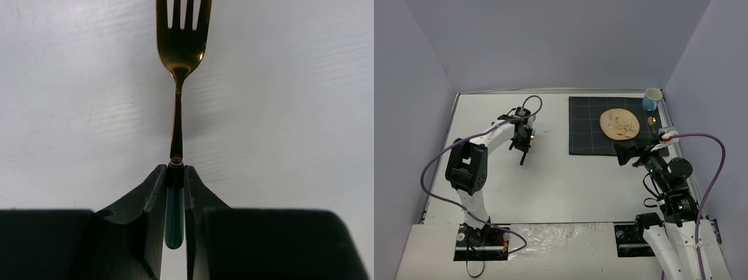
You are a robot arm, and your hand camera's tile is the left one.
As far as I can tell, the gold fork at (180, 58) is 11.5 centimeters from the camera.
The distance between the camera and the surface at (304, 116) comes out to 18.1 centimeters.
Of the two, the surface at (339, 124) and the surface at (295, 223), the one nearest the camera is the surface at (295, 223).
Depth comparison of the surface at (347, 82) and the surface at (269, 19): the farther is the surface at (347, 82).
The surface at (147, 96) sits 16.4 centimeters from the camera.
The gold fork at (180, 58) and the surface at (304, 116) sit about 12.0 centimeters from each other.
